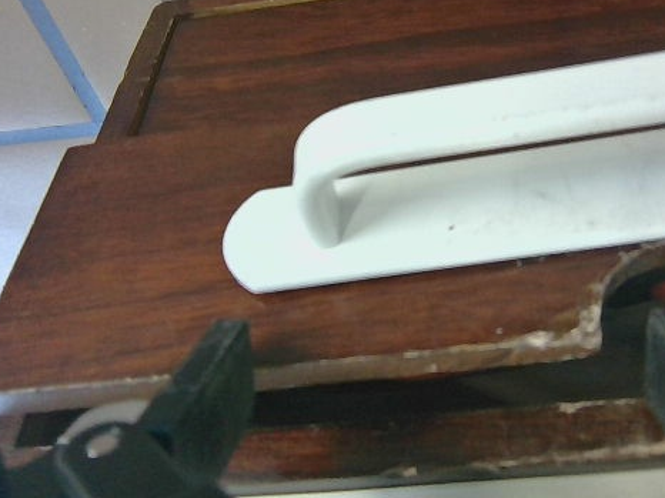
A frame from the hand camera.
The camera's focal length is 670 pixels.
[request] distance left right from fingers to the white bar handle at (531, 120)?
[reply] Roughly 1.5 cm to the right.
